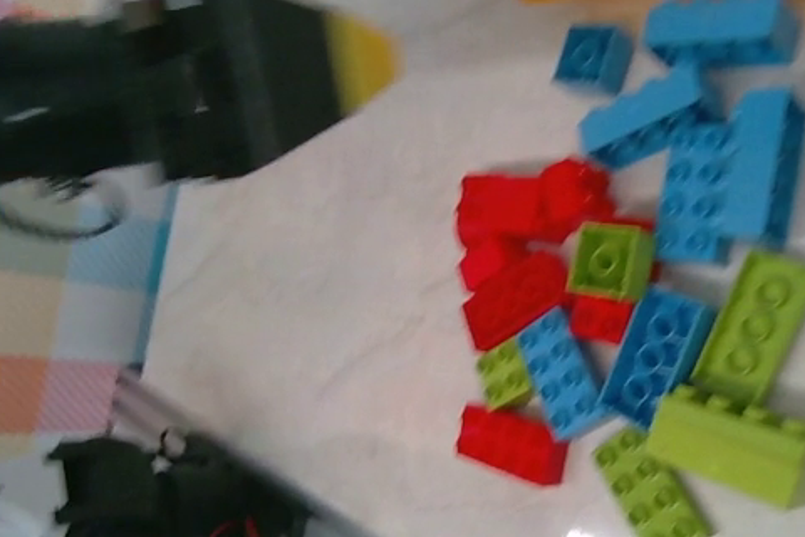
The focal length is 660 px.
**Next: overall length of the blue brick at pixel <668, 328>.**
6.3cm

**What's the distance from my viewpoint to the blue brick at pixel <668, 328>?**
30.9cm

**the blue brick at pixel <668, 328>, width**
3.5cm

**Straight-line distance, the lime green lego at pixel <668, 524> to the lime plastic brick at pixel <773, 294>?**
11.5cm

